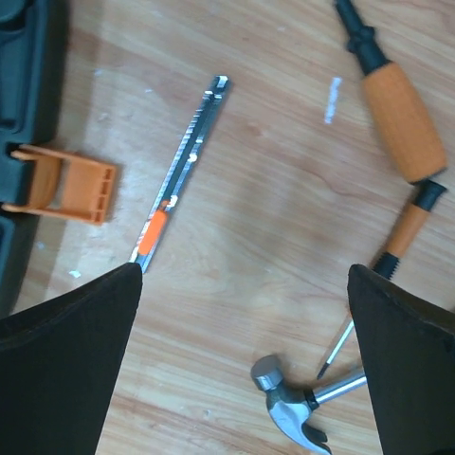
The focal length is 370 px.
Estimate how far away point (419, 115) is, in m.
0.189
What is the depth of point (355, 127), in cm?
21.3
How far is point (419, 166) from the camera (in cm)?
19.2
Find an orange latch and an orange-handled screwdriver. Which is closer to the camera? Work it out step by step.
Orange latch: pixel (87, 184), depth ≈ 21.1 cm
Orange-handled screwdriver: pixel (404, 122), depth ≈ 18.9 cm
Comparison: 18.9 < 21.1
Closer to the camera: orange-handled screwdriver
